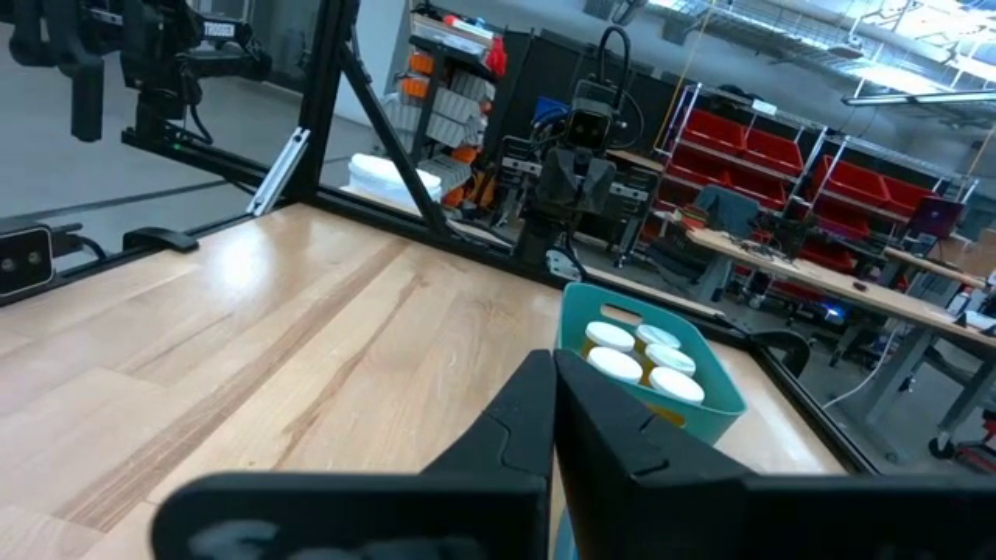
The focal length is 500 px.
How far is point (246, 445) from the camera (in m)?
0.30
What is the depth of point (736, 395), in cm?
39.6
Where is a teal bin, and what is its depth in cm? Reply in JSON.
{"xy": [707, 419], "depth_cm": 35.9}
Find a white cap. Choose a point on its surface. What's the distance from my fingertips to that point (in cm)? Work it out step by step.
Where the fingertips would meet: pixel (549, 367), depth ≈ 10.9 cm
White cap: pixel (617, 364), depth ≈ 40.5 cm
Ahead = object depth − fingertip depth = 40.5 − 10.9 = 29.6 cm
Right of the fingertips ≈ 8.3 cm
Down from the fingertips ≈ 4.8 cm
Total distance = √(ahead² + right² + down²) = √(29.6² + 8.3² + 4.8²) = 31.1 cm
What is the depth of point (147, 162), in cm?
311.9
